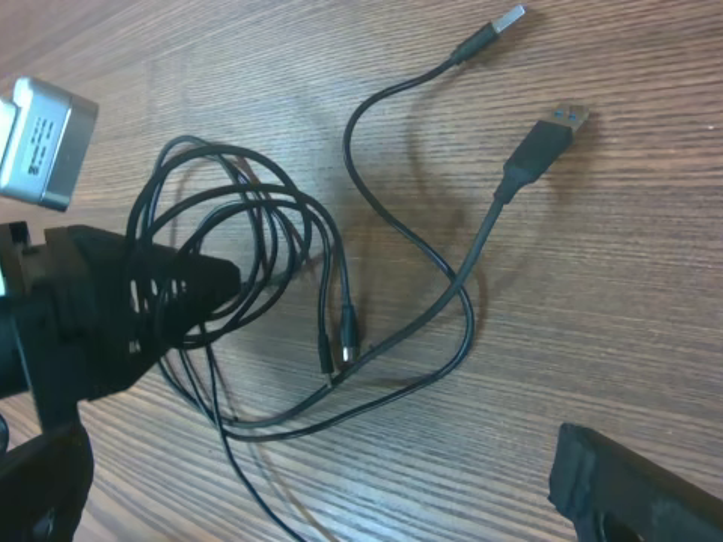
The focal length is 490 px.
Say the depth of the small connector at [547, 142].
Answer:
18.6 cm
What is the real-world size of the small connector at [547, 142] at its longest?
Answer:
4.9 cm
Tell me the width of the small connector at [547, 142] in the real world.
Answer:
1.5 cm
